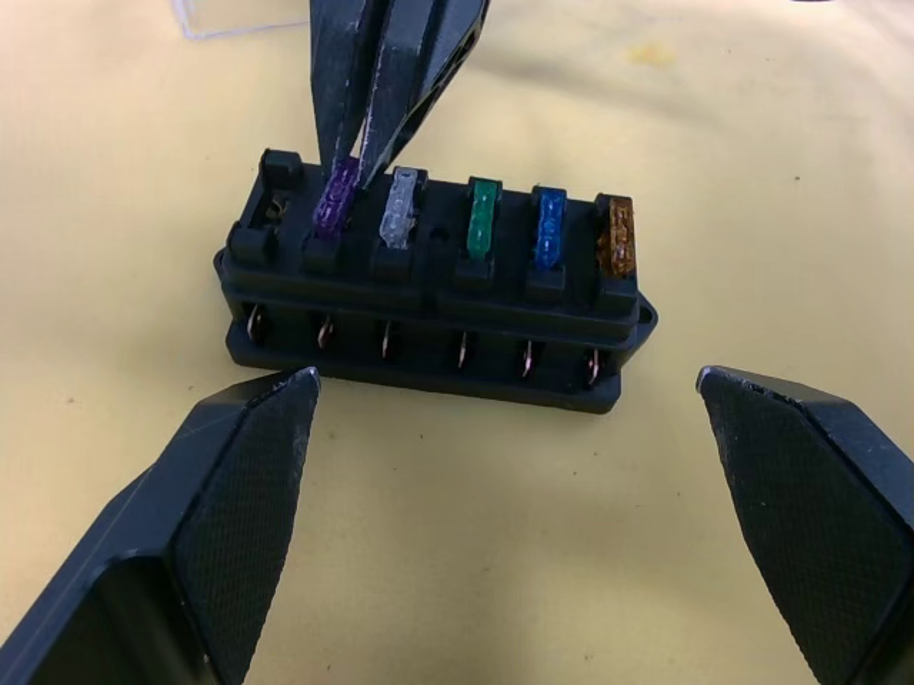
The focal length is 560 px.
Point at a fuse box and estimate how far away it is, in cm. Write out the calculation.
Location: (430, 293)
Edges: (218, 252), (655, 311)
Apparent size = sqrt((655 - 218)^2 + (311 - 252)^2) = 441 px
Real size: about 10.6 cm
Depth = focal length * real size / apparent size = 560 * 10.6 / 441 = 13.5 cm
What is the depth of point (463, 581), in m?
0.120
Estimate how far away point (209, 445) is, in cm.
6.7
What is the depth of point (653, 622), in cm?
11.7
